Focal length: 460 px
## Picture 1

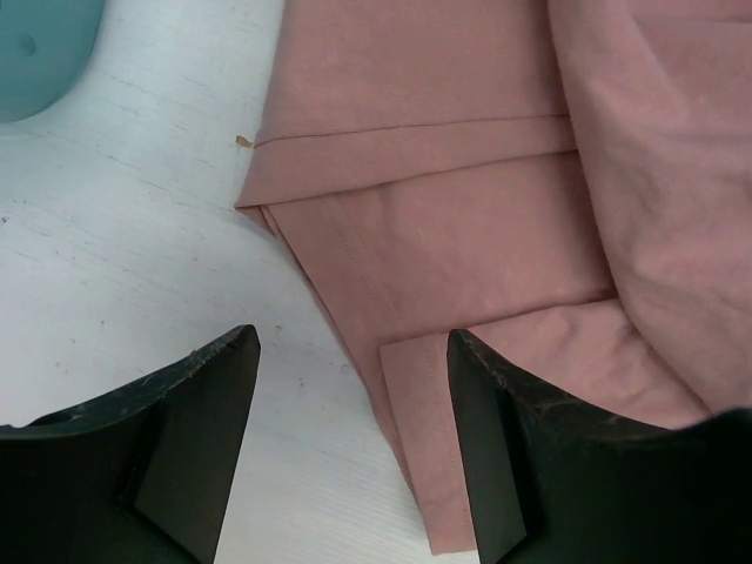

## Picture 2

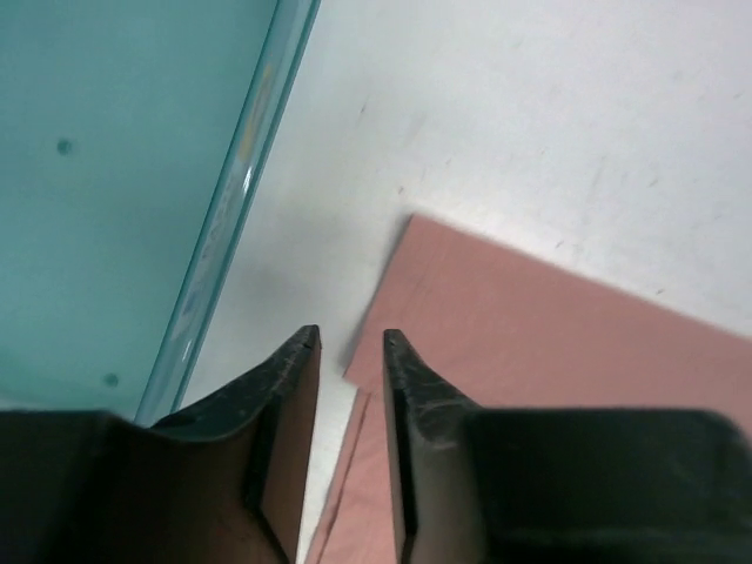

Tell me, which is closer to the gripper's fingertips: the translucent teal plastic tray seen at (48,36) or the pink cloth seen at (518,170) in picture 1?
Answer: The pink cloth
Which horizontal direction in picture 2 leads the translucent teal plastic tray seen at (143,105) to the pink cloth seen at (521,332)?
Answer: Right
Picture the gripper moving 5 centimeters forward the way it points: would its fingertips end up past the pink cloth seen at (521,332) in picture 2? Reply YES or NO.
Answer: NO
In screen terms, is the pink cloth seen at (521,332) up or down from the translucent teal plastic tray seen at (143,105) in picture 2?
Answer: Down
